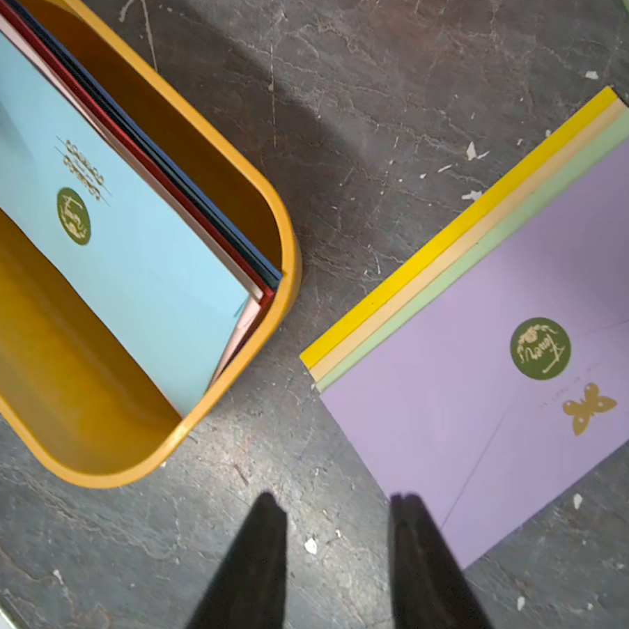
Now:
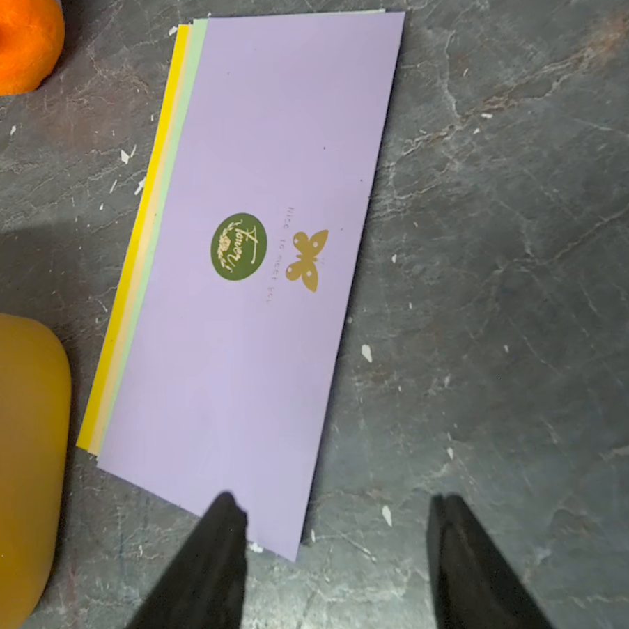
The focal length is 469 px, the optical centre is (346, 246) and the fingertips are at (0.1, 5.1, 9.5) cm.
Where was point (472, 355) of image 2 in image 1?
out of view
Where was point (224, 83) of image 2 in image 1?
[614, 196]
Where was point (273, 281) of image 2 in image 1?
[550, 399]
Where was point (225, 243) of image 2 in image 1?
[531, 336]
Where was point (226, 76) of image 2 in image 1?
[620, 190]
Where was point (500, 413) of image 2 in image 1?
out of view
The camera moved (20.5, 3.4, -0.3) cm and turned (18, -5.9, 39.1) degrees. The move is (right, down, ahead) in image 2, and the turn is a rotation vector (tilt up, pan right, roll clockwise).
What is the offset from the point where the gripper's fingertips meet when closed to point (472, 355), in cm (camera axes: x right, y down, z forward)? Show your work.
Match in image 1: out of view, so can't triangulate
Depth by eye: about 17.8 cm
Right of the camera: about 4.8 cm
Down from the camera: about 3.9 cm
Offset = (right, down, depth) - fingertips = (4.8, 3.9, 17.8) - (0.1, 5.1, 9.5) = (4.7, -1.2, 8.3) cm
If I closed now, would that point be between the fingertips? no
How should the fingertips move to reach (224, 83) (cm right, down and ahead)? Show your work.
Match in image 1: (614, 196)
Lens distortion: small
Corrected for the turn = (614, 196) rotated by (-18, 5.9, -39.1) degrees = (618, 156)
Shift in x = 618 - 224 = 394 px
Pixels from centre = 618 - 346 = 272 px
Depth = (focal length * move right - pixels from centre * move ahead) / shift = (469 * 20.5 - 272 * (-0.3)) / 394 = (9614.5 - (-81.6)) / 394 = 9696.1 / 394 = 24.6 cm
Right of the camera: about -6.4 cm
Down from the camera: about -8.0 cm
Offset = (right, down, depth) - fingertips = (-6.4, -8.0, 24.6) - (0.1, 5.1, 9.5) = (-6.5, -13.1, 15.1) cm
If I closed now, would that point be between the fingertips? no
